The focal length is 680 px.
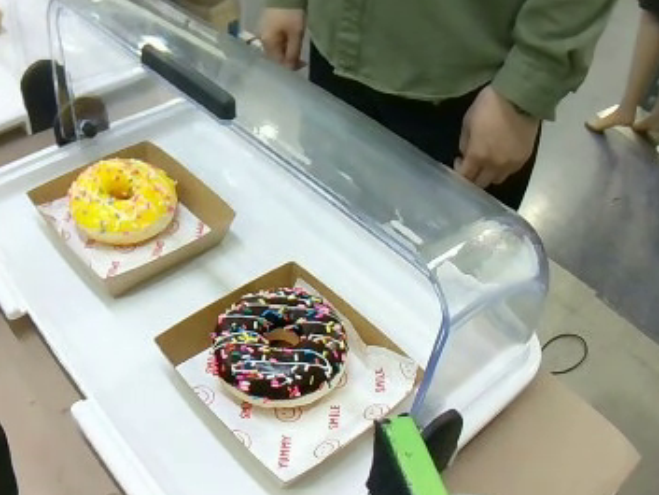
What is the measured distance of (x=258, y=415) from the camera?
43.8 cm

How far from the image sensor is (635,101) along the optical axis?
6.452ft

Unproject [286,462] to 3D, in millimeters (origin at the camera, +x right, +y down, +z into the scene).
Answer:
(-25, 137, 417)

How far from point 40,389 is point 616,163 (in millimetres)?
1927

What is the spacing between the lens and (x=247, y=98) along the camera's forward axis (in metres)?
0.39

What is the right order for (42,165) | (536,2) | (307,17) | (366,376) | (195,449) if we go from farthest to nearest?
(307,17)
(42,165)
(536,2)
(366,376)
(195,449)

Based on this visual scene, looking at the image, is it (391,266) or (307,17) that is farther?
(307,17)

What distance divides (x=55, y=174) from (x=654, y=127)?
6.442 ft

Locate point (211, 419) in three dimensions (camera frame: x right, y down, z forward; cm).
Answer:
(-7.7, 11.6, 44.0)

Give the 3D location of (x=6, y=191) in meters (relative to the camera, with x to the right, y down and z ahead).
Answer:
(-0.298, -0.051, 0.575)

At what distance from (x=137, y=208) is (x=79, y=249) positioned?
0.196 ft

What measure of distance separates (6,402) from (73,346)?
67 mm

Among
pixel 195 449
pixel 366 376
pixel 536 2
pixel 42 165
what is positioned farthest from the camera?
pixel 42 165

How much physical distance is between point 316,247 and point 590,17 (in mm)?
313

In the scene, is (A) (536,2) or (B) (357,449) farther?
(A) (536,2)

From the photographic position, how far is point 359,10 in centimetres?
66.2

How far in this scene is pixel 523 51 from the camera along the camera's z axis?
56.6cm

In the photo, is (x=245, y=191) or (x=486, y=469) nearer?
(x=486, y=469)

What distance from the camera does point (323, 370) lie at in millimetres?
441

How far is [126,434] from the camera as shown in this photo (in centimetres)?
42.4

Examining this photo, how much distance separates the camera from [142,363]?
0.47m

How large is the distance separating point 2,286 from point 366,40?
1.421 ft

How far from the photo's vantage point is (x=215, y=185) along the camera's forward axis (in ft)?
2.03
